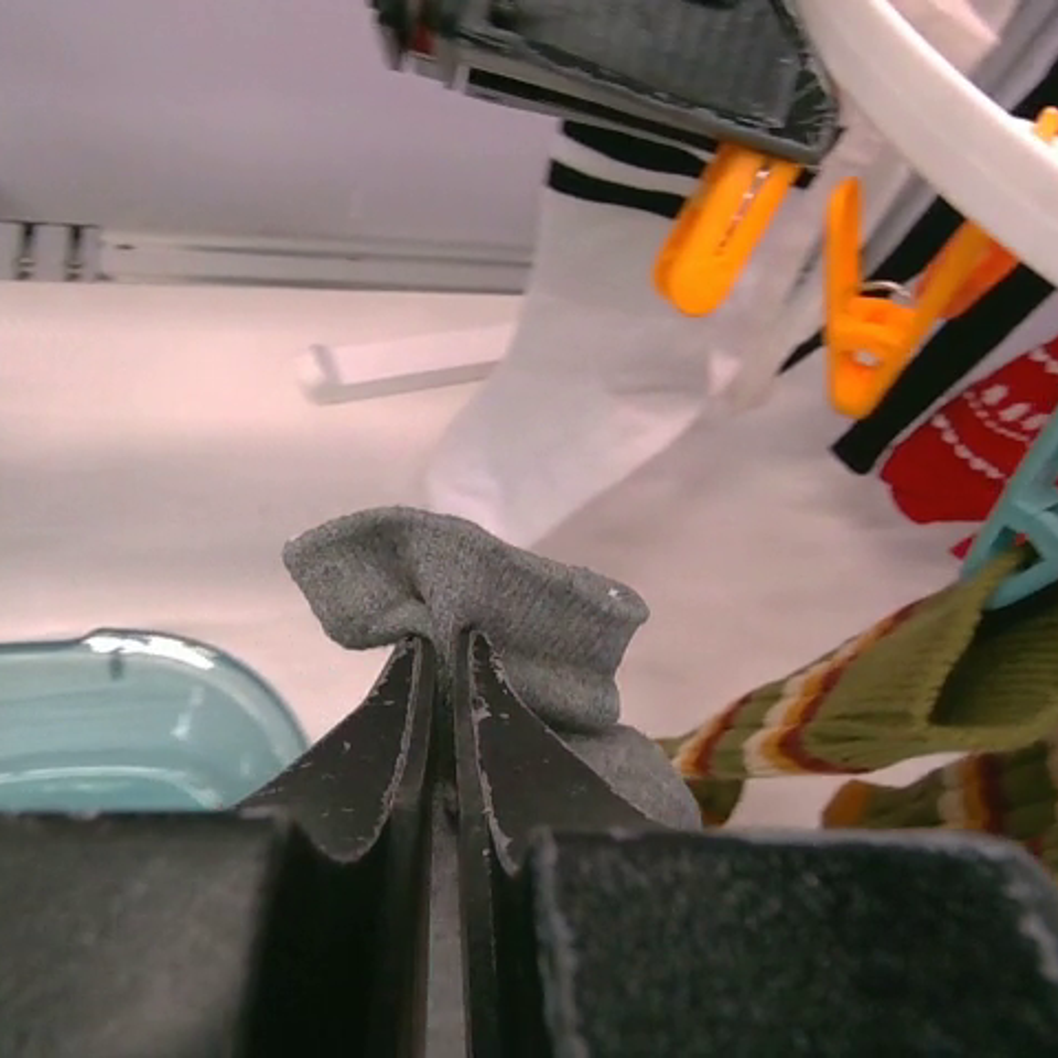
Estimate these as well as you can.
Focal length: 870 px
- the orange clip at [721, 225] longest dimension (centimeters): 3
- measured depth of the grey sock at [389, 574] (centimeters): 15
